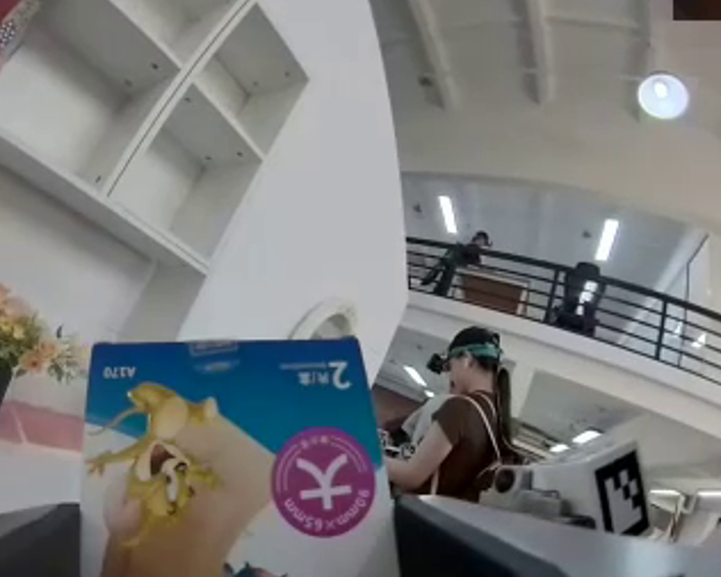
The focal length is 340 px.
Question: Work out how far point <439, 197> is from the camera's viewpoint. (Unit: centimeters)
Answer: 617.7 cm

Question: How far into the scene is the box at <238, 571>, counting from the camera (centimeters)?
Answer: 6.6 cm

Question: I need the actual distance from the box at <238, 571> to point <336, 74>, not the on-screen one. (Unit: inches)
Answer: 66.8 in

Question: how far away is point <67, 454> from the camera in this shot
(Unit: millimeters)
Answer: 477 mm

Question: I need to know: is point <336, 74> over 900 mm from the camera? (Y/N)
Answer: Y

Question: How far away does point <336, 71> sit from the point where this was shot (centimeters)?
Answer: 143.1 cm

